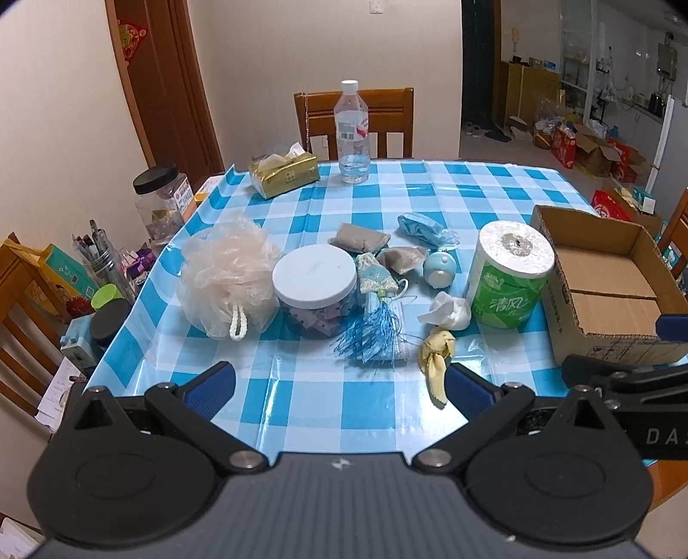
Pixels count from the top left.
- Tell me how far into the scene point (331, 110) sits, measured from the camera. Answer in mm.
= 927
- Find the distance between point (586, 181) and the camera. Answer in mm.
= 2161
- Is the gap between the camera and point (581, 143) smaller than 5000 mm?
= yes
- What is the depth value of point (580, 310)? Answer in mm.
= 347
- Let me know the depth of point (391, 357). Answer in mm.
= 336
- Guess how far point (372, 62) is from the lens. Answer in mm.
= 1662
